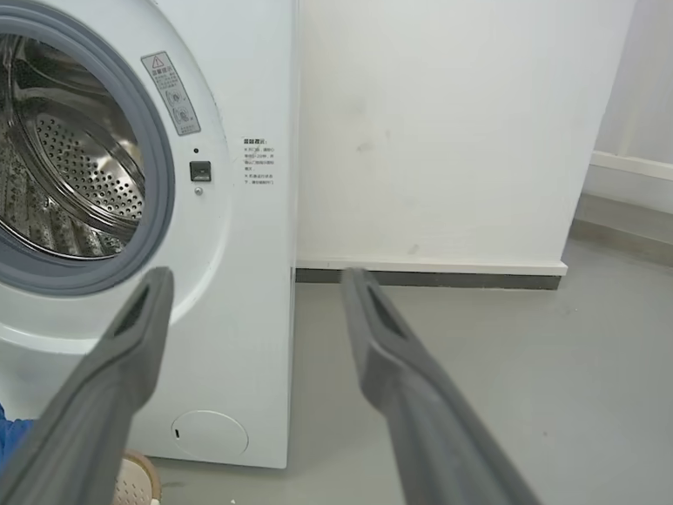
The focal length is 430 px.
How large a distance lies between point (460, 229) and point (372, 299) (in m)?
1.087

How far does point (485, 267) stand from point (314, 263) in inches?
17.07

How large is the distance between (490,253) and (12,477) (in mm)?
1212

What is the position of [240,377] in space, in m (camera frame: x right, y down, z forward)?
(-0.126, 0.165, 0.554)

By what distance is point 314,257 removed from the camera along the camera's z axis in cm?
115.9

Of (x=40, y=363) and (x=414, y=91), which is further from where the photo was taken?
(x=414, y=91)

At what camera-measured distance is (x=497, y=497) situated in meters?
0.064

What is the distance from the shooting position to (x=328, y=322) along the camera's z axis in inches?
40.73

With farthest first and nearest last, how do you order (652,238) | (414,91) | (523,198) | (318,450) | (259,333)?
(652,238) → (523,198) → (414,91) → (318,450) → (259,333)

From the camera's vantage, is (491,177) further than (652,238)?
No

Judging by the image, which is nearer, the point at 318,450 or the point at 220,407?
the point at 220,407

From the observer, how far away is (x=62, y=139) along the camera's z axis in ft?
2.529

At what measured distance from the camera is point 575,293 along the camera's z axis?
1.249 metres

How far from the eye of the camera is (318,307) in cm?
108.3

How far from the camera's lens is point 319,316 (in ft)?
3.467

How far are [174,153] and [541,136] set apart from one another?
0.911m

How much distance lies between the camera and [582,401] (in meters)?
0.889

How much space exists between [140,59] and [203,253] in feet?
0.704

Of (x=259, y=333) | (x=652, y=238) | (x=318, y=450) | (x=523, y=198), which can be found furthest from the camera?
(x=652, y=238)

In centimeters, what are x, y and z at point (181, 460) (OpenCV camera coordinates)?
(-25.0, 33.9, 65.9)

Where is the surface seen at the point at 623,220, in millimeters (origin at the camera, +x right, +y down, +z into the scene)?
(926, -104, 1590)

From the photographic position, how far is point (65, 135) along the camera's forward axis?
769 millimetres

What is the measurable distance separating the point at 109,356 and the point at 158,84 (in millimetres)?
397
